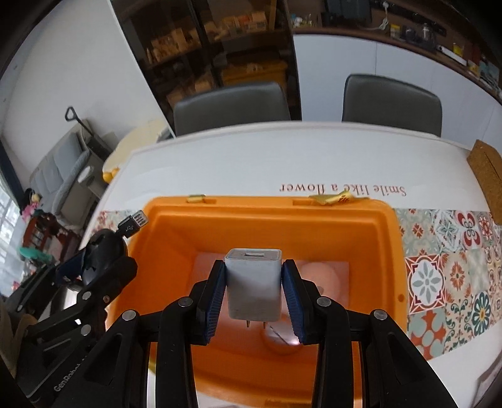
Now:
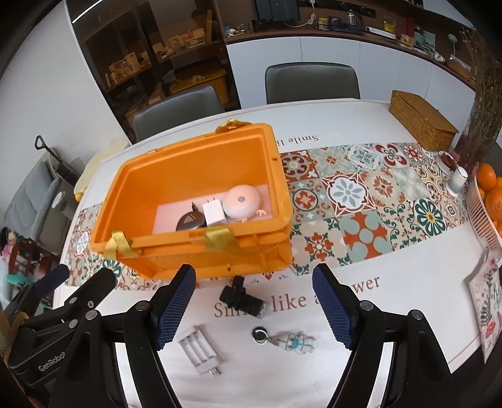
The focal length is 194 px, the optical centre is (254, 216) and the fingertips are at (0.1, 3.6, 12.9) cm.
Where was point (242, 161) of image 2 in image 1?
[335, 239]
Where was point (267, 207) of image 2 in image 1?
[343, 298]
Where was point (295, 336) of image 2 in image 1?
out of view
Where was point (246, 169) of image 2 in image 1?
[334, 247]
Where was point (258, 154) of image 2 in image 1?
[365, 239]
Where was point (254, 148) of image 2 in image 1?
[362, 233]
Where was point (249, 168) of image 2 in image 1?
[339, 246]
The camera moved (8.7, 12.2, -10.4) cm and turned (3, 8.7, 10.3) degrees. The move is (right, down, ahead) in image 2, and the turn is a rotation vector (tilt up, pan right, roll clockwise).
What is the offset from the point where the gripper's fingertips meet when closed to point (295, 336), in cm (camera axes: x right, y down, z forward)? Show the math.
Match in image 1: out of view, so can't triangulate
Depth: about 22.5 cm
Right of the camera: about 5.6 cm
Down from the camera: about 16.6 cm
From the fingertips = (right, down, depth) - fingertips = (5.6, 16.6, 22.5) - (0.1, 3.6, 12.9) = (5.5, 13.0, 9.6) cm
Is that point where the fingertips would close? no
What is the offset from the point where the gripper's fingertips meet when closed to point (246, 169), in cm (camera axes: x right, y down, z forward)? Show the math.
Match in image 1: (334, 247)
Lens distortion: small
Without the rotation = (334, 247) rotated by (-3, -8.7, -10.3) degrees = (307, 244)
Parallax in y = 244 - 169 = 75 px
Pixels from centre = 244 - 216 = 28 px
Depth = (focal length * move down - pixels from centre * move ahead) / parallax = (194 * 12.2 - 28 * (-10.4)) / 75 = (2366.8 - (-291.2)) / 75 = 2658 / 75 = 35.4 cm
Right of the camera = (x - centre x) * depth / focal length = (246 - 254) * 35.4 / 194 = -1.5 cm
Down from the camera = (y - centre y) * depth / focal length = (169 - 216) * 35.4 / 194 = -8.6 cm
From the fingertips = (right, down, depth) - fingertips = (-1.5, -8.6, 35.4) - (0.1, 3.6, 12.9) = (-1.6, -12.2, 22.5) cm
Is that point where the fingertips would close? no
